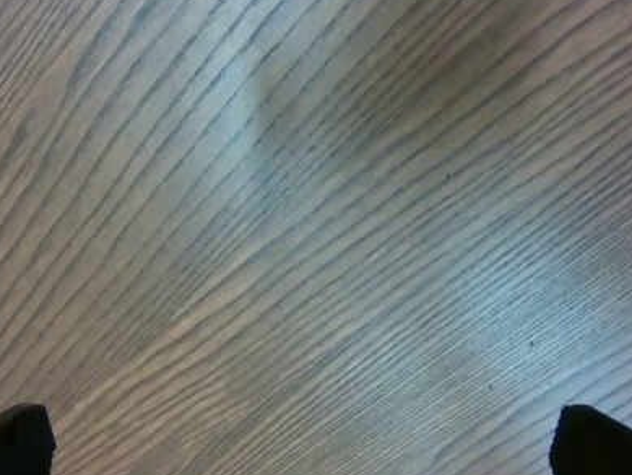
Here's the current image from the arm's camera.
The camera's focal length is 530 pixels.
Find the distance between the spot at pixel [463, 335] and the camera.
Its depth is about 28.0 cm.
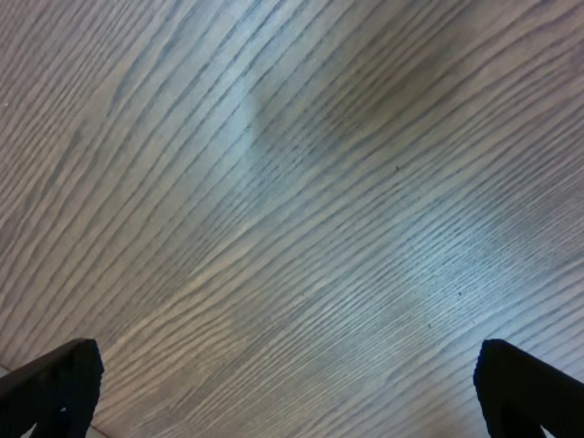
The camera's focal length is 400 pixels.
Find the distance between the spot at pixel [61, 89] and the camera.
Its depth is about 23.8 cm.
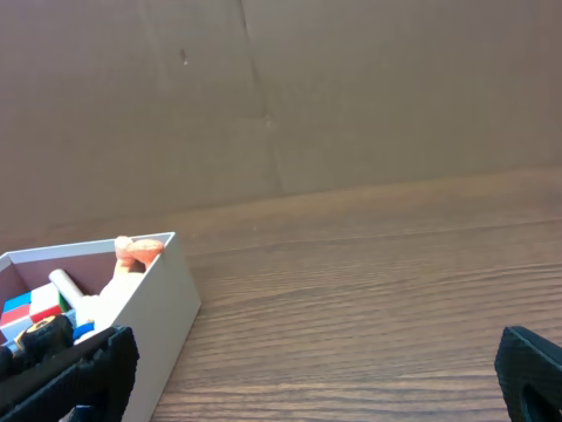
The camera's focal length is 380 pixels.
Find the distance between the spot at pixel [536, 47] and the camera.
Its depth is about 48.6 cm.
